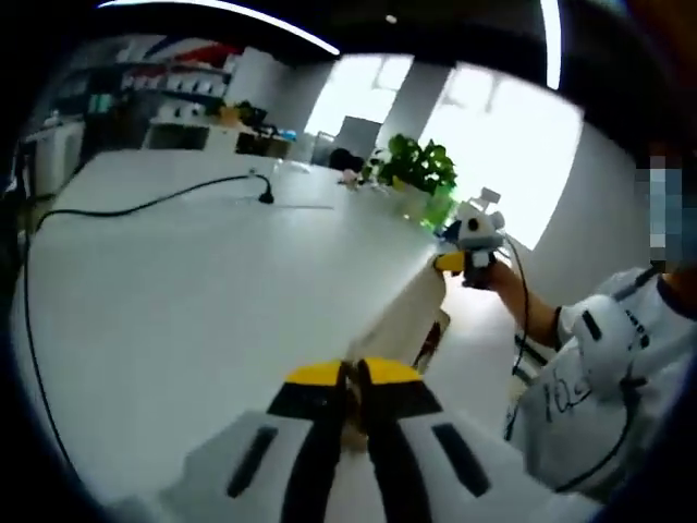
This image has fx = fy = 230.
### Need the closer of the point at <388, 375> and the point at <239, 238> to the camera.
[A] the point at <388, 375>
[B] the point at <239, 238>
A

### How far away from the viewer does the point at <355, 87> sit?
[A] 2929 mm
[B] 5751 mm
A

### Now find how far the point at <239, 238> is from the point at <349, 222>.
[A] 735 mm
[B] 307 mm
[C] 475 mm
B

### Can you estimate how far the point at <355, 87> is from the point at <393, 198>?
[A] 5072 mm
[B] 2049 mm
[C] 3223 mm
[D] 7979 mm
C

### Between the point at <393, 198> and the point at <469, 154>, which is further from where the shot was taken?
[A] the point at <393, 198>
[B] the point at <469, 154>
B

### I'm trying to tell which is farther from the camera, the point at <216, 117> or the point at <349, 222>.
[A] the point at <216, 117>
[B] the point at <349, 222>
A

